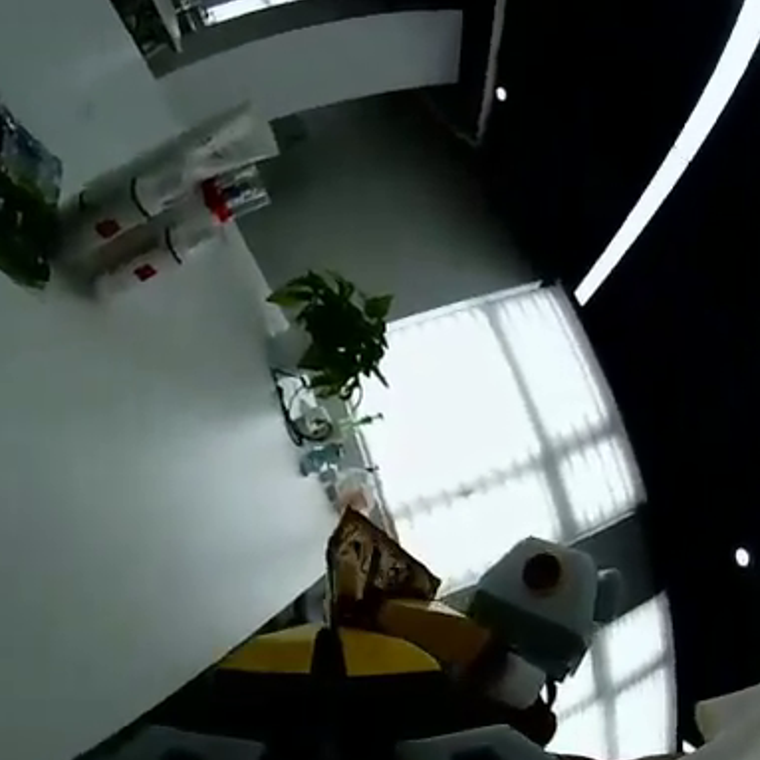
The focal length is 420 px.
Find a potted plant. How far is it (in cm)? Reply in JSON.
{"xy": [346, 320], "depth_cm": 112.5}
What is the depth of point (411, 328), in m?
2.600
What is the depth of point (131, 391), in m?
0.333
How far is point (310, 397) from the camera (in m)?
1.401
